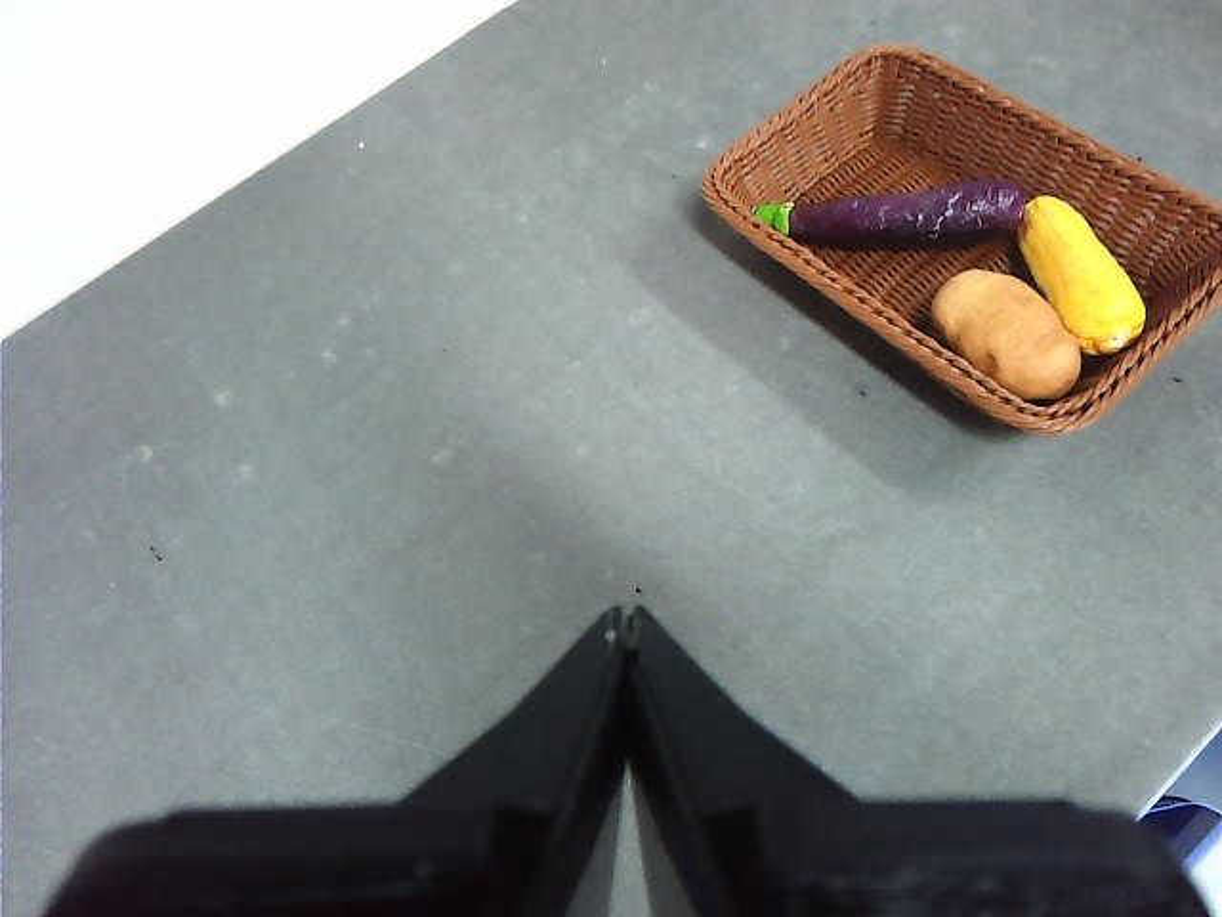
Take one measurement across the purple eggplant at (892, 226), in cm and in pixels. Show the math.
True span ≈ 3.2 cm
Opposite edges: (889, 193), (895, 244)
Span in pixels = √((895 − 889)² + (244 − 193)²) = 51 px
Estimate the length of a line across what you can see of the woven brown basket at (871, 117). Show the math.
True span ≈ 28.9 cm
Opposite edges: (755, 128), (1174, 346)
Span in pixels = √((1174 − 755)² + (346 − 128)²) = 472 px
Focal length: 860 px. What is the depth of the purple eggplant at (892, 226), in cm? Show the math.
Distance = focal length × true span ÷ span in pixels = 860 × 3.2 ÷ 51 = 54.0 cm
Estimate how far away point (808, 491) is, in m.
0.52
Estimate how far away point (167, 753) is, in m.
0.51
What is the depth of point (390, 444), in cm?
59.4
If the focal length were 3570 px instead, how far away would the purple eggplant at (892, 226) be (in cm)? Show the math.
Distance = focal length × true span ÷ span in pixels = 3570 × 3.2 ÷ 51 = 224.0 cm
